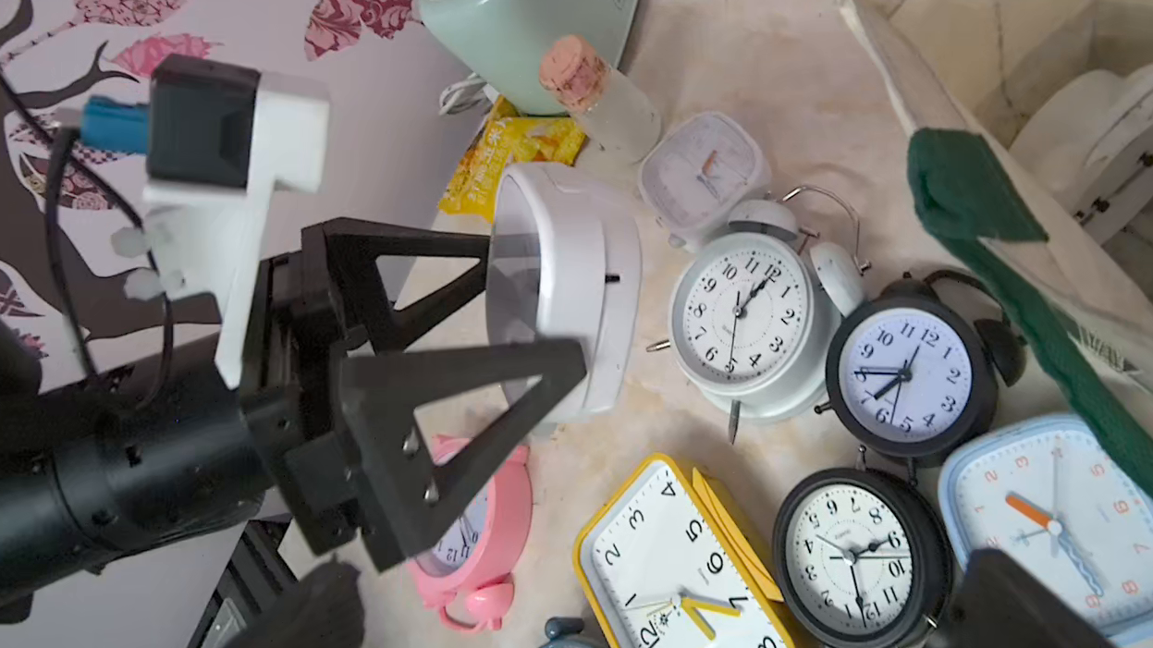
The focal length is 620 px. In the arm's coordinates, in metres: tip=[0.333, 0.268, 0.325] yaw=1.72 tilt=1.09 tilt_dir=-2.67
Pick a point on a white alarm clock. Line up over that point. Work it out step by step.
White alarm clock: at (760, 309)
Spot straight below the gripper: (972, 624)
Gap right in the picture ~ -0.083 m
Gap up in the picture ~ 0.167 m
Picture right, in the arm's axes = (cos(yaw), sin(yaw)) = (cos(1.72), sin(1.72)) = (-0.149, 0.989)
Picture up, in the arm's axes = (-sin(yaw), cos(yaw)) = (-0.989, -0.149)
Move = gap right * picture right + gap up * picture up = -0.083 * (-0.149, 0.989) + 0.167 * (-0.989, -0.149) = (-0.153, -0.107) m
New position = tip + move = (0.333, 0.268) + (-0.153, -0.107) = (0.180, 0.161) m
Length of the move = sqrt((-0.153)**2 + (-0.107)**2) = 0.187 m
Lined up before moving (within 0.02 m)? 0.187 >= 0.02, so no
